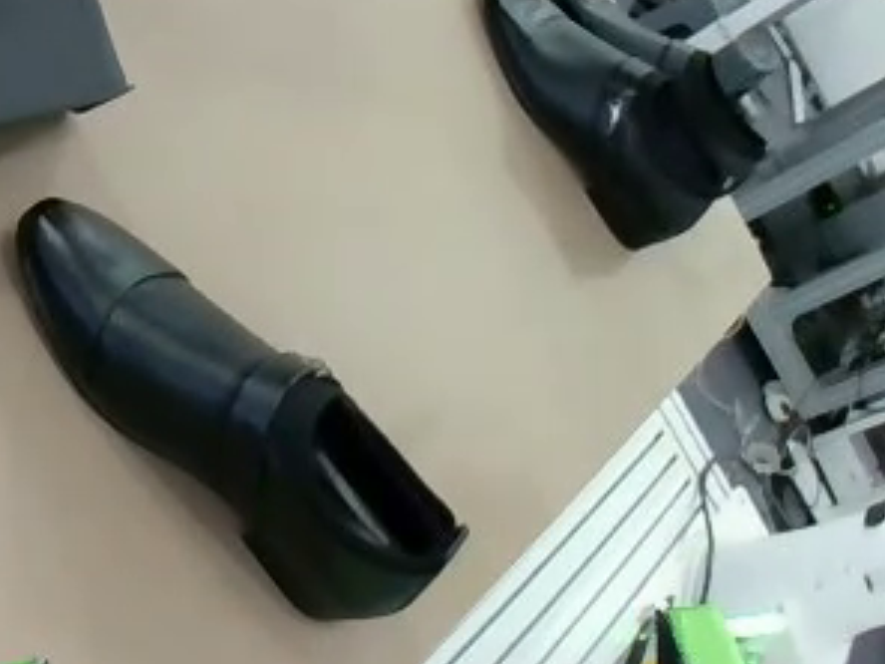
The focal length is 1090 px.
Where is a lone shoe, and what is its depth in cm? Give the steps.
Location: (225, 405)
Opposite edges: (27, 211), (419, 593)
Size in the image = sqrt((419 - 27)^2 + (593 - 211)^2) = 547 px
Physical size: about 26.9 cm
Distance = focal length * physical size / size in the image = 1090 * 26.9 / 547 = 53.6 cm
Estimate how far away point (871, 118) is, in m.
2.609
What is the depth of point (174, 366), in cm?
50.6
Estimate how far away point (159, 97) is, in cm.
63.6
